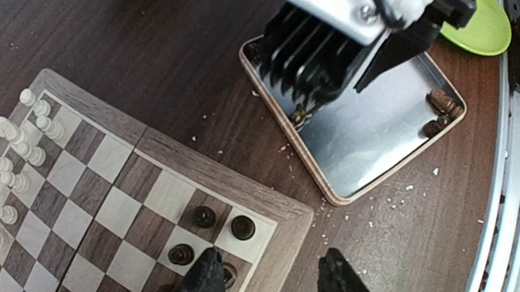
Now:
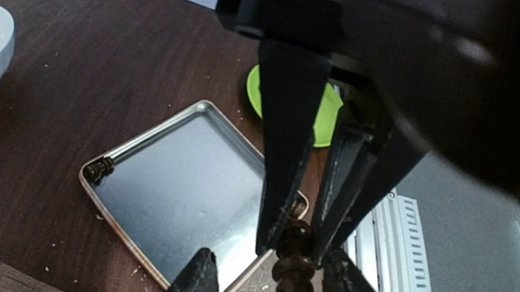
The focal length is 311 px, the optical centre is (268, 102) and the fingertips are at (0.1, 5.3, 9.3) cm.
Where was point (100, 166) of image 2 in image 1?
[261, 46]
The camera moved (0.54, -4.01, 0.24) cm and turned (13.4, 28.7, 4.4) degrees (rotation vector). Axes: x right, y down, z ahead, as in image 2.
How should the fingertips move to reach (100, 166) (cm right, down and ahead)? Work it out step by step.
Match in image 1: (261, 46)
Lens distortion: too large to triangulate
Depth ~ 25.0 cm
Right of the camera ~ -15.3 cm
Down from the camera ~ 5.8 cm
Offset = (right, down, depth) - fingertips = (-15.3, 5.8, 25.0) - (0.1, 5.3, 9.3) = (-15.4, 0.5, 15.7) cm
Would closing now pinch that exact spot? no
